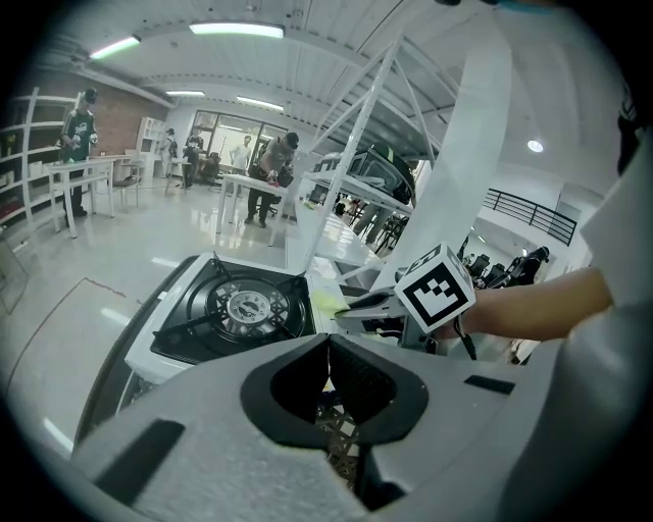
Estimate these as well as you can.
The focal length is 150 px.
> Pixel (289, 250) is how far from the stove located at (239, 306)? A rough figure will do. Spell it out.
One thousand five hundred sixty-eight millimetres.
> Am I right that the stove located at (239, 306) is closer to the camera than pixel (299, 343), or not?
No.
> Along the viewing direction, how far away is pixel (246, 317)? A rough figure will do. Spell it out.
Two hundred nine millimetres.
> I'd like the distance from the camera to pixel (347, 251). A rough figure will do. Spell it out.
One thousand thirty-six millimetres.
